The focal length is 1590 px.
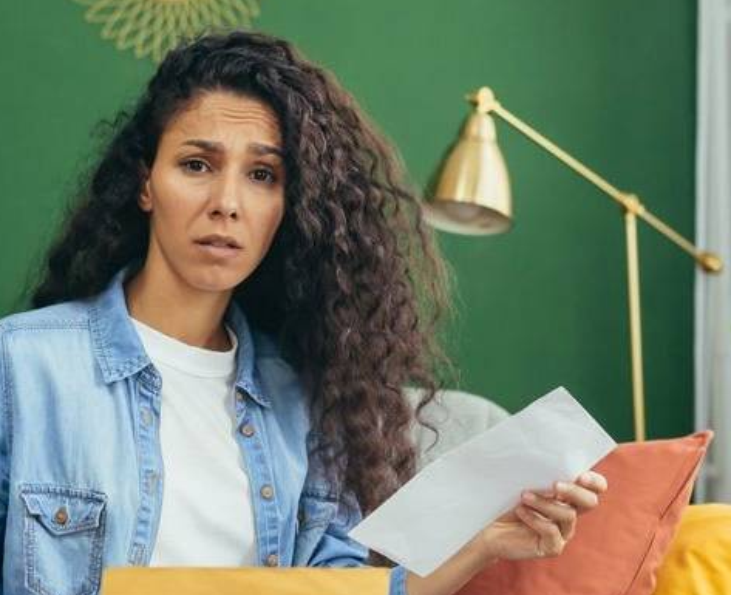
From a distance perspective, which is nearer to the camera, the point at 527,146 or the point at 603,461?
the point at 603,461

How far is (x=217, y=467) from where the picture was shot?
5.63ft

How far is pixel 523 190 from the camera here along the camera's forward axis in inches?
125

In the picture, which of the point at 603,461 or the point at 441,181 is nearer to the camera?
the point at 603,461

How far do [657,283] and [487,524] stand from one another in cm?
175

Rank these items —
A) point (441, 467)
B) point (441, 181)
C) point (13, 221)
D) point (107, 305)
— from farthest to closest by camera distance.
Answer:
point (13, 221)
point (441, 181)
point (107, 305)
point (441, 467)

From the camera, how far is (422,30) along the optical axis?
10.5ft

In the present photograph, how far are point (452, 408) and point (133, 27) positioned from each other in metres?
1.15

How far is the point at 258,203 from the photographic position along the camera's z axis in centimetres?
177

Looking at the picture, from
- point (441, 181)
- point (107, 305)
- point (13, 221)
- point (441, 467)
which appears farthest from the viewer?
point (13, 221)

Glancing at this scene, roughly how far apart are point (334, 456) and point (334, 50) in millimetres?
1497

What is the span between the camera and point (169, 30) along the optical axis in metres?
3.14

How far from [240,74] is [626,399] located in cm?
162

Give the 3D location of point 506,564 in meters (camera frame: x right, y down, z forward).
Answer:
(0.17, 0.33, 1.93)

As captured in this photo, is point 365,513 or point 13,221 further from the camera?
point 13,221

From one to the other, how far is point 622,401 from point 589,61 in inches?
27.0

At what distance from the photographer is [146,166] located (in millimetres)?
1845

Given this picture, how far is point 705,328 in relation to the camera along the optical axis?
3.10 meters

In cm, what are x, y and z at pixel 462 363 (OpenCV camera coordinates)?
(20, 13, 319)

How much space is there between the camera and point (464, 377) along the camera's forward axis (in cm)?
318

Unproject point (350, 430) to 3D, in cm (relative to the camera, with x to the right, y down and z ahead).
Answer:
(-2, 15, 184)

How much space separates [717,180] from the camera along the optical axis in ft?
10.1

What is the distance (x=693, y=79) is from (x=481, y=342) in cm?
68
